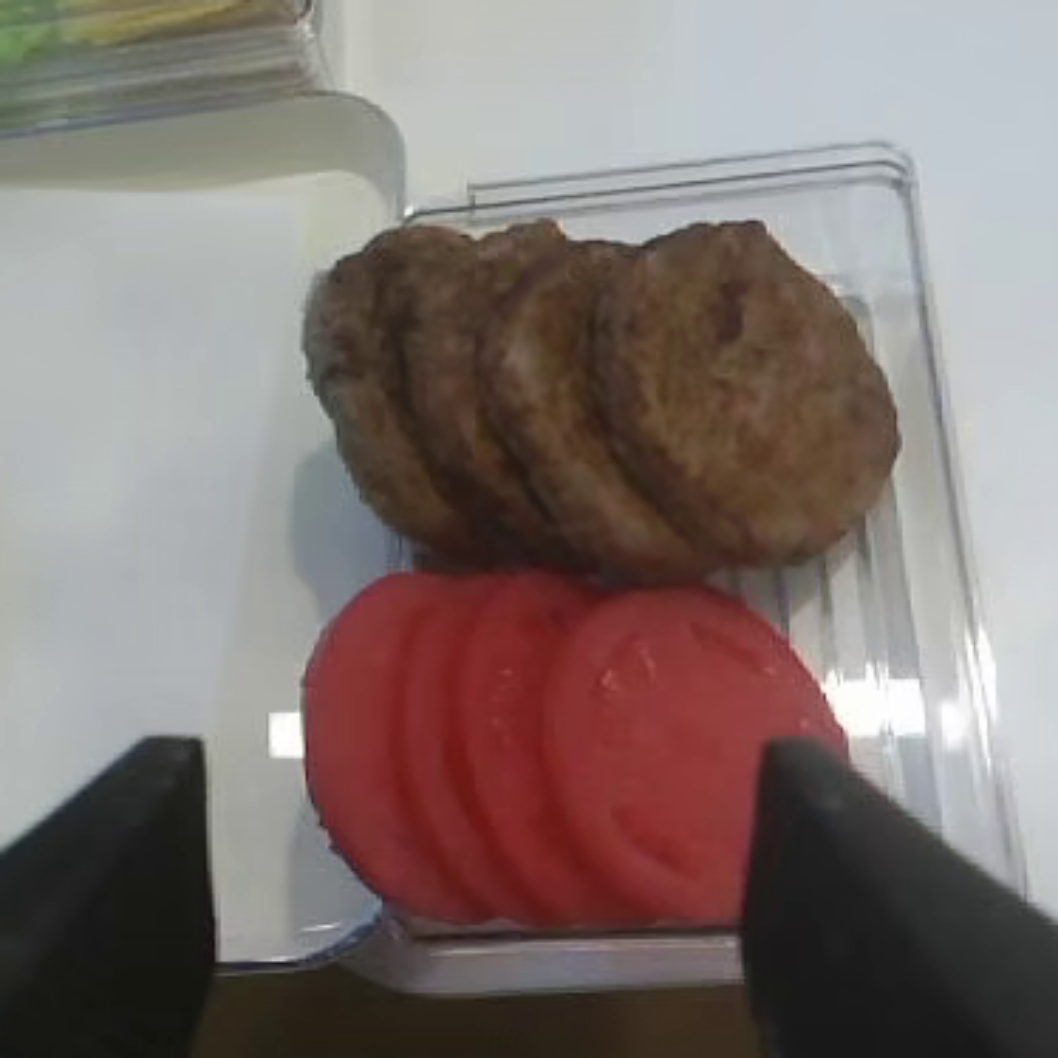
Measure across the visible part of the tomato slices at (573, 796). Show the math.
True span ≈ 8.0 cm
Endpoints: (570, 930), (578, 585)
Apparent span = √((578 − 570)² + (930 − 585)²) = 345 px
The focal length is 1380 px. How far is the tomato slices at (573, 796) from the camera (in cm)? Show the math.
Distance = focal length × true span ÷ apparent span = 1380 × 8.0 ÷ 345 = 32.0 cm
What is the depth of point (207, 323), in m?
0.416
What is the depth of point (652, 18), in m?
0.440
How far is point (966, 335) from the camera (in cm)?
38.3
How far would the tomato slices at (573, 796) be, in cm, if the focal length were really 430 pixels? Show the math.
Distance = focal length × true span ÷ apparent span = 430 × 8.0 ÷ 345 = 10.0 cm
